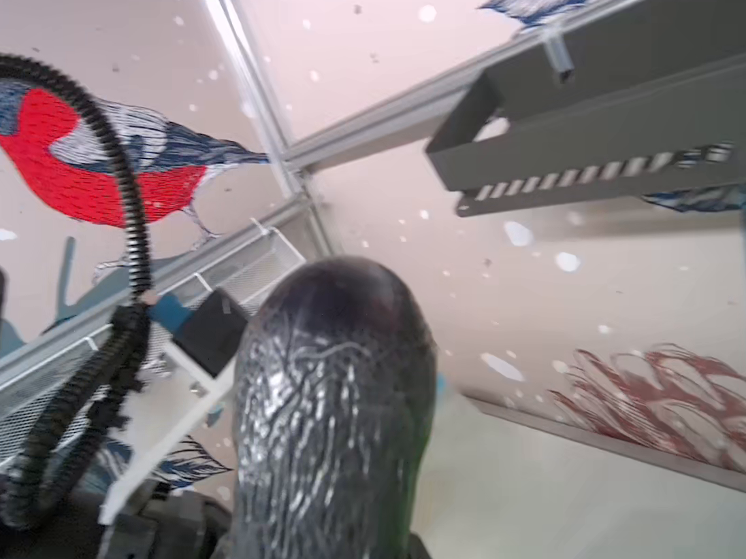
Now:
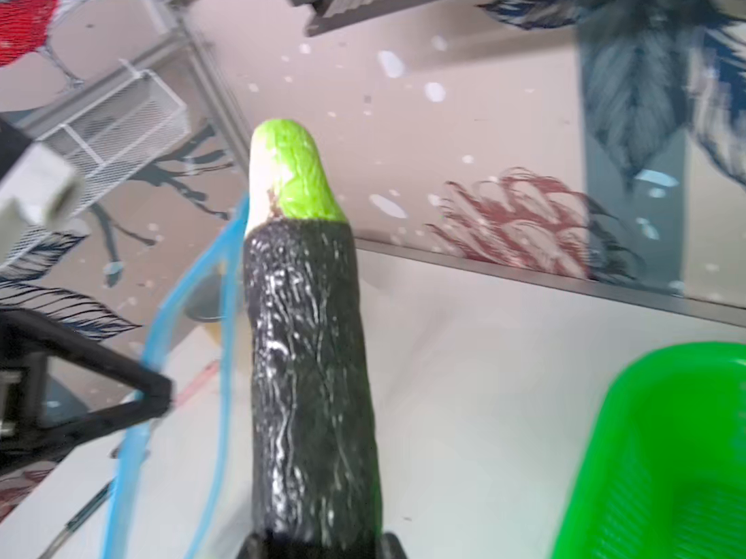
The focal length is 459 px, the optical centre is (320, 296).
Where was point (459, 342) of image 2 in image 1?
[611, 542]
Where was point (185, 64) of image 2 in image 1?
[304, 223]
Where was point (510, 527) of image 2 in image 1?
out of view
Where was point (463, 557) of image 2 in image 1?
out of view
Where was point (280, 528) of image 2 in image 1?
moved
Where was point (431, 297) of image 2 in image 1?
[566, 478]
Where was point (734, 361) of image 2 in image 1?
out of view
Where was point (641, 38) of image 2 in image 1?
out of view
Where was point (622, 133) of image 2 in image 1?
out of view
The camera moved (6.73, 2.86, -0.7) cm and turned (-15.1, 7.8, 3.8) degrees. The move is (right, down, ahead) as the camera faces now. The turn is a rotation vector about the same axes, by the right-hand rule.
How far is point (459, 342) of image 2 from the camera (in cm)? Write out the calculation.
Match in image 1: (611, 542)
Lens distortion: small, but non-square pixels can throw off triangulation
Estimated depth ≈ 52.0 cm
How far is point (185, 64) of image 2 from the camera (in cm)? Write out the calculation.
Match in image 1: (304, 223)
Lens distortion: small, but non-square pixels can throw off triangulation
Estimated depth ≈ 72.1 cm
